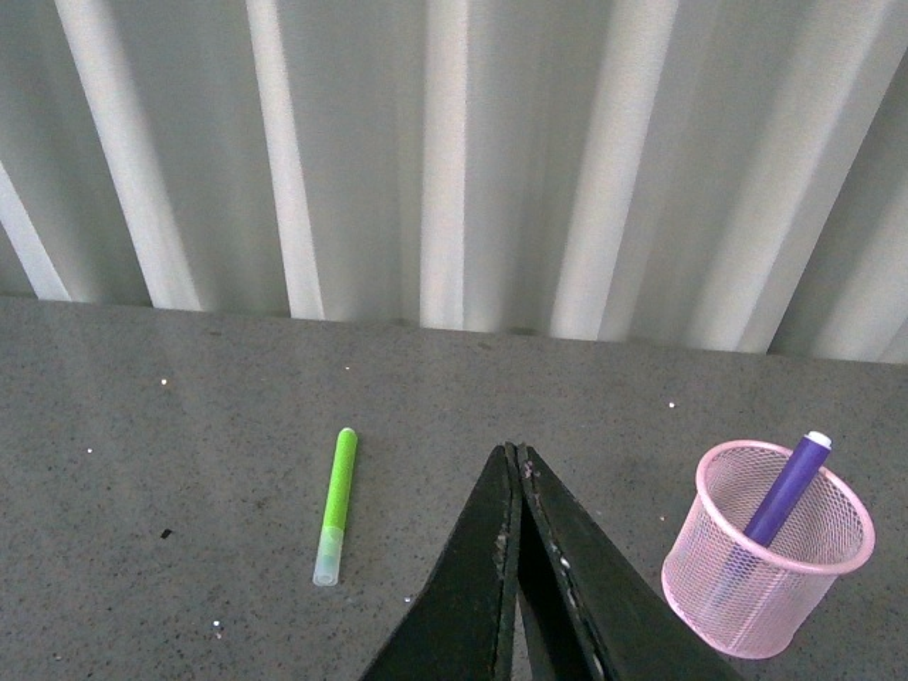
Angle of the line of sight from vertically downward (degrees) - 57°
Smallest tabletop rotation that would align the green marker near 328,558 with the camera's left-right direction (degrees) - 88°
